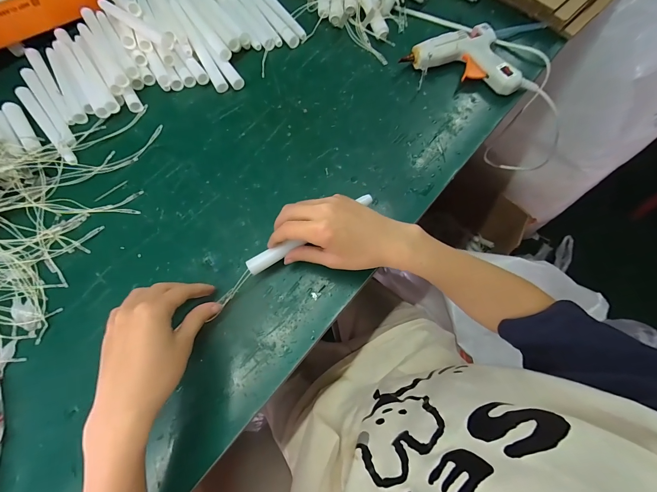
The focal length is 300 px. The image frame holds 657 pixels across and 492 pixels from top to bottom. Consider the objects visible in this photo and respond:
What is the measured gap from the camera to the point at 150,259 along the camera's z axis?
0.349 m

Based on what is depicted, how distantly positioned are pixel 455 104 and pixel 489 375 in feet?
1.072

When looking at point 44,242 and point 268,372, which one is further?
point 44,242

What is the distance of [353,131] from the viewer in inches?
15.13

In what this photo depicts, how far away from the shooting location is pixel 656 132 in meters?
0.606

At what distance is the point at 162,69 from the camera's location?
0.407 m

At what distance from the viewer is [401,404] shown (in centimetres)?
34.7

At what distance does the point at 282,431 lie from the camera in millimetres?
527

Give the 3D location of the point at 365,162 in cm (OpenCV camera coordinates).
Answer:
(4.6, -10.4, 37.1)

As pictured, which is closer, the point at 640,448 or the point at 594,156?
the point at 640,448

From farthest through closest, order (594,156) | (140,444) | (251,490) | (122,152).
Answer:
1. (594,156)
2. (251,490)
3. (122,152)
4. (140,444)

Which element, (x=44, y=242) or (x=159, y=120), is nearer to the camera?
(x=44, y=242)

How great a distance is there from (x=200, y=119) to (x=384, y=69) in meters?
0.260

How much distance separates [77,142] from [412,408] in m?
0.531

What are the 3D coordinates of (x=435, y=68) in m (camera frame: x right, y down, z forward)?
(0.145, -0.241, 0.404)

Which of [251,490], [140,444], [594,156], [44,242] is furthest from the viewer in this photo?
[594,156]

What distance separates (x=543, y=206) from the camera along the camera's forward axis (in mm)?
843

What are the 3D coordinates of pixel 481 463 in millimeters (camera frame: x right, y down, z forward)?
(98, 141, 192)

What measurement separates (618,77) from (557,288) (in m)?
0.407

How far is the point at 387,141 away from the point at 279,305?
24.1cm

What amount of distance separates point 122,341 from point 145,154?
10.31 inches

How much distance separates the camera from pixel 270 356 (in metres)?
0.311

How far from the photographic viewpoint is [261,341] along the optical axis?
0.314 m
